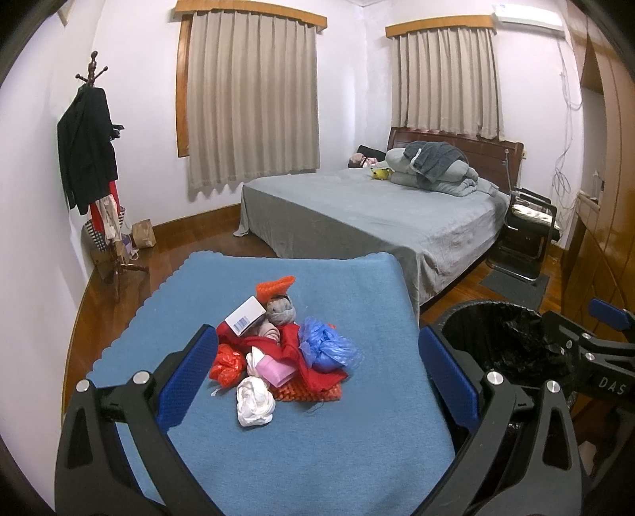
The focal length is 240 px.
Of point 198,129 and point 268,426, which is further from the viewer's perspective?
point 198,129

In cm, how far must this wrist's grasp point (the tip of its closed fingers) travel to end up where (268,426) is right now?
22.9

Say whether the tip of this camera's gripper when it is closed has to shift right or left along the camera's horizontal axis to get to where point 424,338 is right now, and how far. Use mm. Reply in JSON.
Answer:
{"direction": "right", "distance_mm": 51}

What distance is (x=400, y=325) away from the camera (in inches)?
16.68

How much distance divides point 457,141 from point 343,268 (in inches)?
103.27

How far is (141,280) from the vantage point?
1.527 m

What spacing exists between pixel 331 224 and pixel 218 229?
1.604 metres

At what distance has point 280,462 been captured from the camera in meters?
0.212

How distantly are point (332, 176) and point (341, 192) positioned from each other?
0.646 m

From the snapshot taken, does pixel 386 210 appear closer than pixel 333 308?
No

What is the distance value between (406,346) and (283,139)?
8.906 feet

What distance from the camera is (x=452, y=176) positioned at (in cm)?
160.6

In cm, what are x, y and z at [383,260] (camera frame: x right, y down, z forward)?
(17.6, 0.0, 66.1)

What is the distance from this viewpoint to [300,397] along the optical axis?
29.1cm

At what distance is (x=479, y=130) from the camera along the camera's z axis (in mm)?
1972

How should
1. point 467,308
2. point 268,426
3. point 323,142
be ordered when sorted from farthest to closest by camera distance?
point 323,142 > point 467,308 > point 268,426

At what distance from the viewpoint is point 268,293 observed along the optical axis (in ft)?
1.240

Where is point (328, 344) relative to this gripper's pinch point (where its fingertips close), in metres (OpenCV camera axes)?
(0.013, 0.079, 0.186)

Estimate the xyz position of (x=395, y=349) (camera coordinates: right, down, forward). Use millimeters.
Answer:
(126, 149, 374)

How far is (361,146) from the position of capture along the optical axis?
332.6cm

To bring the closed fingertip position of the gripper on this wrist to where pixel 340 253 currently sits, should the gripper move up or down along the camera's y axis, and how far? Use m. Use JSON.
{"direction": "up", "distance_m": 0.068}

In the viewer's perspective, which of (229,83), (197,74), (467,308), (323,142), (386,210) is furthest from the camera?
(323,142)

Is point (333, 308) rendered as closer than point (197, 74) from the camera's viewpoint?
Yes

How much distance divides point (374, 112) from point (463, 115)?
1.422m

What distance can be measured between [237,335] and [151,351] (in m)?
0.214

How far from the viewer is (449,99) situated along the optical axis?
208.4 centimetres

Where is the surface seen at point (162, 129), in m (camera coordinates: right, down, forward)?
(-1.523, -1.262, 1.751)
